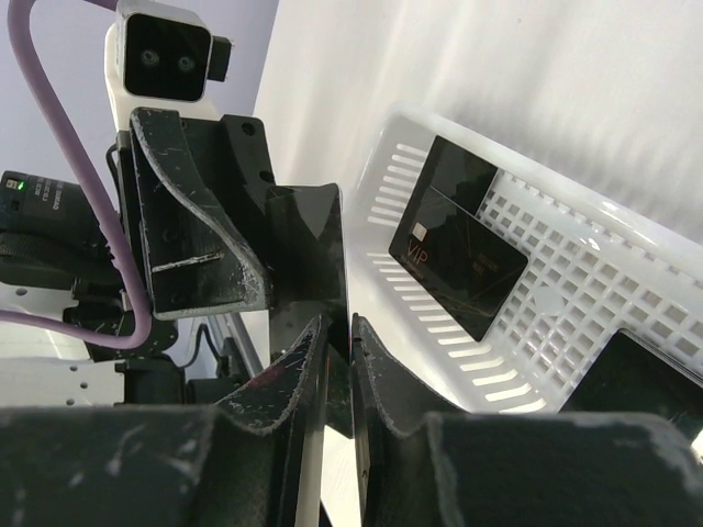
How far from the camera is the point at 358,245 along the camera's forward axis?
0.292 metres

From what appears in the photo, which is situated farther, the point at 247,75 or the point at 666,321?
the point at 247,75

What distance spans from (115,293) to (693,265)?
1.048 feet

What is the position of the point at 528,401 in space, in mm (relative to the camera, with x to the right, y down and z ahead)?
(83, 63, 200)

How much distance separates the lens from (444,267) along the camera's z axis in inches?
9.97

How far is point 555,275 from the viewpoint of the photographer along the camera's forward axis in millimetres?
197

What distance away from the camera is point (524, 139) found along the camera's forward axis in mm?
221

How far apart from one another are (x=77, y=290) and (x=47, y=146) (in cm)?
42.2

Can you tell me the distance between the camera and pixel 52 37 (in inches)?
21.07

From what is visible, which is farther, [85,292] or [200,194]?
[85,292]

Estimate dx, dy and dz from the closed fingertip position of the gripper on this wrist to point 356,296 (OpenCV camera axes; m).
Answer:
(0.008, 0.003, 0.194)

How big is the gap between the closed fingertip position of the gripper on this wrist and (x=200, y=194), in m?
0.081

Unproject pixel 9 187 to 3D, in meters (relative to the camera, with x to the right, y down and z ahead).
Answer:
(-0.192, -0.045, 0.239)

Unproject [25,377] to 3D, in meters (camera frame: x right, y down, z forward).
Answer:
(-0.310, 0.105, 0.405)

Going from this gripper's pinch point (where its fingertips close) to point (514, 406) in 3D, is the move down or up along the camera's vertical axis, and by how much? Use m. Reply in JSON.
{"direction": "down", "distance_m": 0.044}

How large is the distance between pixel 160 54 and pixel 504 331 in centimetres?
22.4

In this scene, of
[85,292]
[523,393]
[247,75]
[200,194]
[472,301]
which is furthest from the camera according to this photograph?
[247,75]

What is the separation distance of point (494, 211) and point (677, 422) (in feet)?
0.402

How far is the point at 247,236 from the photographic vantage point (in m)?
0.186

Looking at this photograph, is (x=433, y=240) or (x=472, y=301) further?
(x=433, y=240)

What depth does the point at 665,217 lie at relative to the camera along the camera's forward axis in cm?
16.3

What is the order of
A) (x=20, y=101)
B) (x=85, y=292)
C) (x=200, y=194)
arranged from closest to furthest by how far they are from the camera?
(x=200, y=194) < (x=85, y=292) < (x=20, y=101)

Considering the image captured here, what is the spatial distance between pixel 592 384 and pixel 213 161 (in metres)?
0.198

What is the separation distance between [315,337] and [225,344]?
1.694ft

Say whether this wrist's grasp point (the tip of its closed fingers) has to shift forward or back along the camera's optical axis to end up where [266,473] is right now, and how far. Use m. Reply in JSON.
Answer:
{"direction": "back", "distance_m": 0.101}

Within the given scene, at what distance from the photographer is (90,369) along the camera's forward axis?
0.439m

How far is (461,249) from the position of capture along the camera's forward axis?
0.242 meters
